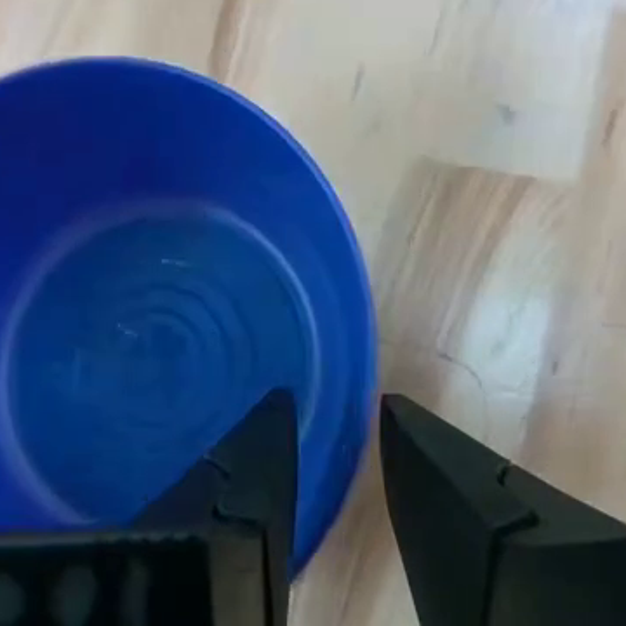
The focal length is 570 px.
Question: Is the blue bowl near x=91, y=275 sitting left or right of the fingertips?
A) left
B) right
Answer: A) left

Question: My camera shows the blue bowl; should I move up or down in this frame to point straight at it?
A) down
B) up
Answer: B) up

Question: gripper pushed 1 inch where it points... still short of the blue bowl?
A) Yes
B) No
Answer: A) Yes

